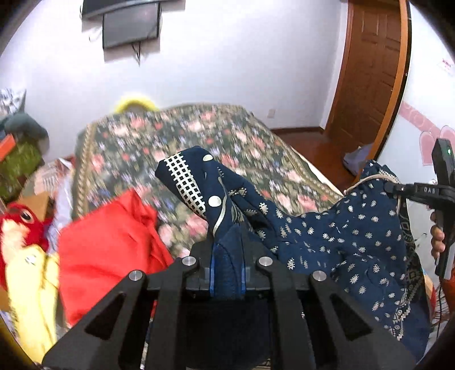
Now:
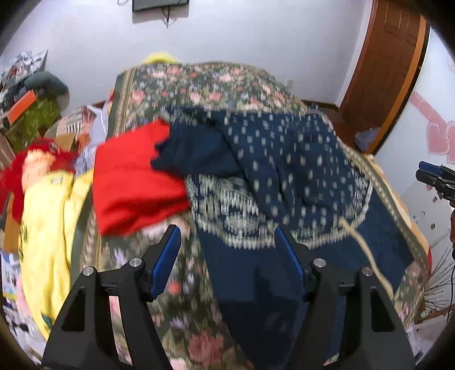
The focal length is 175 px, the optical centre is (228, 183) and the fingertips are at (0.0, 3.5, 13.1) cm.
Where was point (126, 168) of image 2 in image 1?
[90, 265]
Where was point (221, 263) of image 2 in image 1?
out of view
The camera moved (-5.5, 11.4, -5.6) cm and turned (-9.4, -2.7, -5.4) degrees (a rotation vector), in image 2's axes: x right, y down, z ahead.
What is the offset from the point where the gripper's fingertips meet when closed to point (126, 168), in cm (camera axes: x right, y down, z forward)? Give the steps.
Match in image 1: (90, 265)
Lens distortion: too large to triangulate
Estimated depth ≈ 26.9 cm
Right of the camera ≈ -17.8 cm
Down from the camera ≈ -2.6 cm
From the fingertips = (right, down, depth) - fingertips = (-17.8, -2.6, 26.9) - (0.0, 3.5, 13.1) = (-17.8, -6.1, 13.8) cm
Would closing now pinch that exact spot? no
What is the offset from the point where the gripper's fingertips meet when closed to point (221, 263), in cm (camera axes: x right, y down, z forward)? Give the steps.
Match in image 1: out of view, so can't triangulate
Estimated depth ≈ 19.8 cm
Right of the camera ≈ -0.8 cm
Down from the camera ≈ 9.9 cm
From the fingertips = (right, down, depth) - fingertips = (-0.8, 9.9, 19.8) - (0.0, 3.5, 13.1) = (-0.8, 6.4, 6.7) cm
Would closing now pinch that exact spot? no
